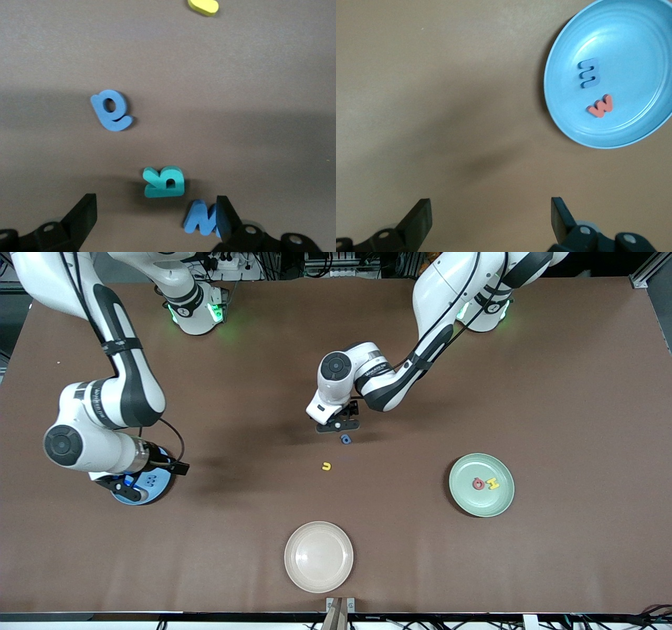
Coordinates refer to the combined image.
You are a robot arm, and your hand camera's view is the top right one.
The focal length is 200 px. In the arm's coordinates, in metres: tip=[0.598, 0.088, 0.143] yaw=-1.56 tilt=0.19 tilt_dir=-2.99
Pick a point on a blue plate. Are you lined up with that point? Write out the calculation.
Blue plate: pixel (629, 131)
Spot straight below the gripper: (494, 137)
Gap right in the image ≈ 0.198 m
Gap up in the image ≈ 0.009 m
Image right, in the arm's axes = (cos(yaw), sin(yaw)) = (cos(-1.56), sin(-1.56)) = (0.011, -1.000)
Image up, in the arm's axes = (-sin(yaw), cos(yaw)) = (1.000, 0.011)
Move = gap right · image right + gap up · image up = 0.198 · (0.011, -1.000) + 0.009 · (1.000, 0.011) = (0.011, -0.198) m
New position = tip + move = (0.598, 0.088) + (0.011, -0.198) = (0.609, -0.110) m
Distance to move = √(0.011² + (-0.198)²) = 0.198 m
Lined up (within 0.02 m)? 0.198 ≥ 0.02, so no
